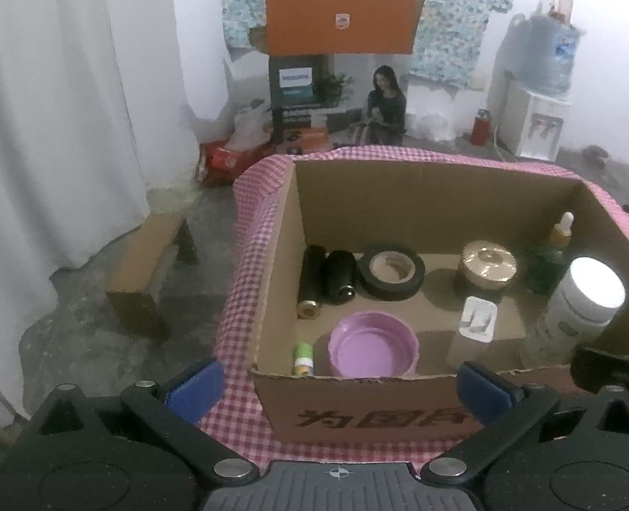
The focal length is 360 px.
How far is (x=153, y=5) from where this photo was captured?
893 mm

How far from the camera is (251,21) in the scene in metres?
1.366

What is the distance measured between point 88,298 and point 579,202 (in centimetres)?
115.7

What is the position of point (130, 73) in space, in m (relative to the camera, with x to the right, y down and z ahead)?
(-0.648, -0.638, 1.043)

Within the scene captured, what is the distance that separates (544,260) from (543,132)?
1505mm

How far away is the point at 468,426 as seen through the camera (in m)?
0.213

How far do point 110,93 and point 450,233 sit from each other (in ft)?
3.710

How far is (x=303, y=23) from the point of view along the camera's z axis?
0.853m

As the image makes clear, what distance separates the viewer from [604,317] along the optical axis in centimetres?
18.7

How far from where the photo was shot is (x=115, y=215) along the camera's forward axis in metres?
1.099

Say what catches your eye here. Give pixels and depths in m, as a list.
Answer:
- open cardboard box (369,414): 0.193 m
- small green-and-white stick (302,358): 0.275 m
- green dropper bottle (553,259): 0.291 m
- purple lid (374,351): 0.285 m
- white-capped bottle (584,305): 0.191 m
- round gold-lidded jar (487,269): 0.299 m

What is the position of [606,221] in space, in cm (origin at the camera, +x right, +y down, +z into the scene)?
(26.5, -3.6, 25.5)

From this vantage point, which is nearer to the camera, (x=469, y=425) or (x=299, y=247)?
(x=469, y=425)

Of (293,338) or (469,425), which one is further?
(293,338)

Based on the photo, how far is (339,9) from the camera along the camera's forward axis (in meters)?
0.828

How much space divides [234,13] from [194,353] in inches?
55.18

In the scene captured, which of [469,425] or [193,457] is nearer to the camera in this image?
[193,457]

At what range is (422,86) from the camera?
1530 millimetres
